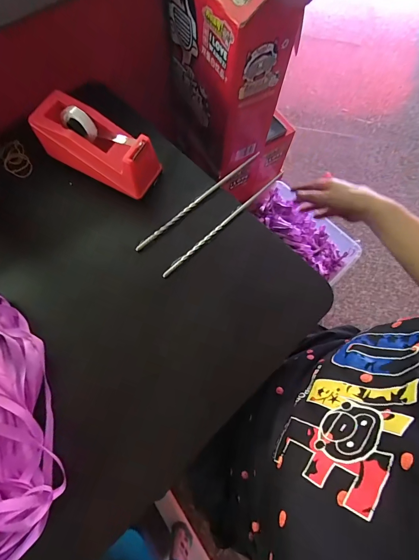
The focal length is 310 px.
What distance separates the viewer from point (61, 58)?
1.633 ft

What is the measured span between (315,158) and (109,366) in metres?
1.341

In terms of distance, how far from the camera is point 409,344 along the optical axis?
0.261 m

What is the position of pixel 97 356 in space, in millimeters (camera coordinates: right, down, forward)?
(-185, 126, 515)

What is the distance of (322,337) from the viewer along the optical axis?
0.513 metres

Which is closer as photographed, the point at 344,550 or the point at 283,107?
the point at 344,550

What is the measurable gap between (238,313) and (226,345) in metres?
0.060

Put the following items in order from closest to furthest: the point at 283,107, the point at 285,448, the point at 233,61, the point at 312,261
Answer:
the point at 285,448 < the point at 233,61 < the point at 312,261 < the point at 283,107

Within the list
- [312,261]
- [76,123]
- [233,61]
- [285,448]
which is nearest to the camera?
[285,448]

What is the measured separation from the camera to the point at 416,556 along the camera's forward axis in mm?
142

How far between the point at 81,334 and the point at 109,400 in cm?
11.7

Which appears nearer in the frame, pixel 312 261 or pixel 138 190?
pixel 138 190

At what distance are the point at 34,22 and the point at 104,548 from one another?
2.360 ft

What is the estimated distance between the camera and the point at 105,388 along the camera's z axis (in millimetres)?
510

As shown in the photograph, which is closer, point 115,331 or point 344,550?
point 344,550

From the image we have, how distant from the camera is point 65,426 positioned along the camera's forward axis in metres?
0.473

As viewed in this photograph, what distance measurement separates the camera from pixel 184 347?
0.537m

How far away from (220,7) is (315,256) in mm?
557

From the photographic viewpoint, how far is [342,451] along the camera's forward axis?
22.3cm

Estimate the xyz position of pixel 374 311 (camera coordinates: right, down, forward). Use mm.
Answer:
(647, 124, 1223)

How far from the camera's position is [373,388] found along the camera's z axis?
255 mm

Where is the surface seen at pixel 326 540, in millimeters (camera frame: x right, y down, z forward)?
(68, 151, 181)

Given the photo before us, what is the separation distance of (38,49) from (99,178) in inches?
9.48
